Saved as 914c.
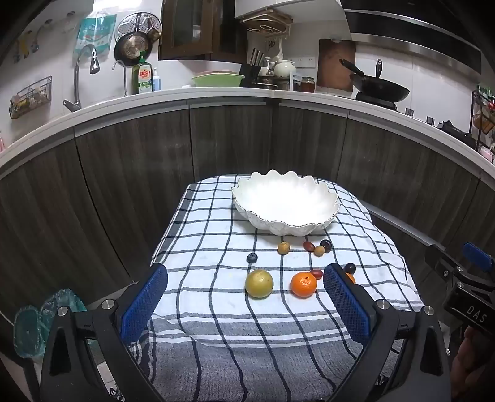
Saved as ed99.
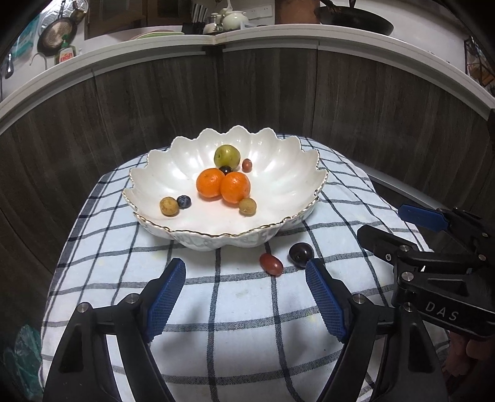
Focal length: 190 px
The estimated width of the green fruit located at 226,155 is 0.046 m.
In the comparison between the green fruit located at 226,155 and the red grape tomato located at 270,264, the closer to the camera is the red grape tomato.
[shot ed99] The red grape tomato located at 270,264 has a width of 0.020 m.
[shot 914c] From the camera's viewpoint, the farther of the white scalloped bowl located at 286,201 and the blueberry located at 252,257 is the white scalloped bowl.
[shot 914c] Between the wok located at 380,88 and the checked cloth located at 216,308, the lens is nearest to the checked cloth.
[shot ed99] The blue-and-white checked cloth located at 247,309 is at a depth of 0.167 m.
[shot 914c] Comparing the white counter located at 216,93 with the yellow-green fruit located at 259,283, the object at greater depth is the white counter.
